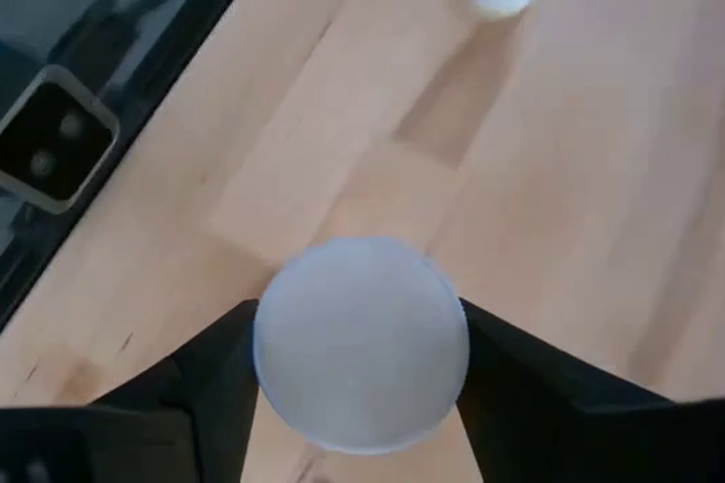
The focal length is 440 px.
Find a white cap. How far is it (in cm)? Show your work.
Pixel: (363, 330)
Opposite edges: (361, 238), (361, 454)
Size in the image = 454 - 238 = 216 px
Actual size: about 4.4 cm
Depth = focal length * actual size / size in the image = 440 * 4.4 / 216 = 9.0 cm
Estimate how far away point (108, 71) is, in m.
0.178
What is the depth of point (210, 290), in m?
0.173
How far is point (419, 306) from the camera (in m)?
0.090
